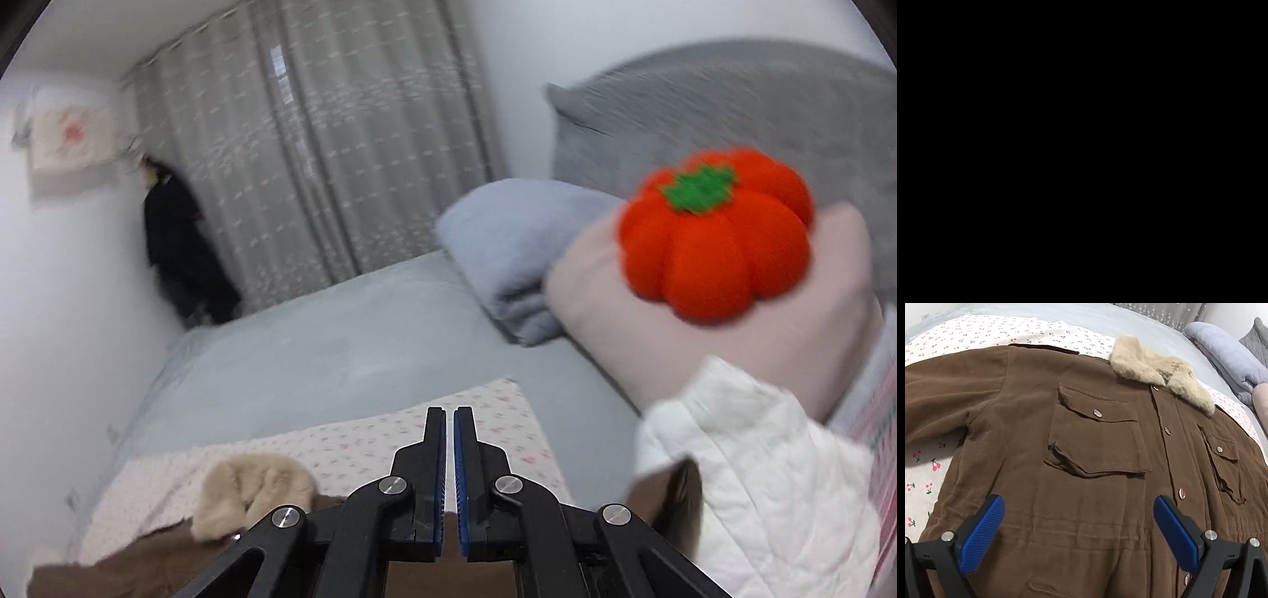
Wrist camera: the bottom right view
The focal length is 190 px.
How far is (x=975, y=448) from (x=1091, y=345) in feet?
1.44

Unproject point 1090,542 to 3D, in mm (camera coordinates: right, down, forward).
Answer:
(5, 95, 174)

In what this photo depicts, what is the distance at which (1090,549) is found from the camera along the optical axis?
0.17m

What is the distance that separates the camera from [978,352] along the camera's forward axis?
24.4cm

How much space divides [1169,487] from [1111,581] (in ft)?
0.48

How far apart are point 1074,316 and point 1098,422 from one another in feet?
2.10

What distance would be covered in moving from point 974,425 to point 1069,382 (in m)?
0.19

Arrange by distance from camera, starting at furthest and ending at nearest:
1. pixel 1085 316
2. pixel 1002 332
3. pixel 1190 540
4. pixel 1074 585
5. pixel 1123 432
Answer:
pixel 1085 316 → pixel 1002 332 → pixel 1123 432 → pixel 1074 585 → pixel 1190 540

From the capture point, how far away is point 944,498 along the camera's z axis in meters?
0.14

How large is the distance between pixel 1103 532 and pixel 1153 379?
32.7 centimetres

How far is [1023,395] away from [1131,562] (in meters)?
0.26

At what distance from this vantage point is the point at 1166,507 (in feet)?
0.32

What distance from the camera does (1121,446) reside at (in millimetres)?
257

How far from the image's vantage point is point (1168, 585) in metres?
0.16

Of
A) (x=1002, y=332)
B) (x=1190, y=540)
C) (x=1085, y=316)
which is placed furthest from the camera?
(x=1085, y=316)

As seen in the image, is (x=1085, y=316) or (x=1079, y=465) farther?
(x=1085, y=316)

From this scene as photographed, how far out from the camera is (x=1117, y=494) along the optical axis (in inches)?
8.44

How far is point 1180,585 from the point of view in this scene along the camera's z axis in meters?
0.16

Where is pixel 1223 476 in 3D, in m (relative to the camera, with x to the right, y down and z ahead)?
(0.254, 0.047, 0.272)

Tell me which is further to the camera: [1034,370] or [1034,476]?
[1034,370]

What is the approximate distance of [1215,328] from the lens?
2.883 feet

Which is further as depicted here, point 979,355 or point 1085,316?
point 1085,316

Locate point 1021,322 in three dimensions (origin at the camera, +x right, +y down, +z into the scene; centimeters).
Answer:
(-21.4, -43.0, 48.4)
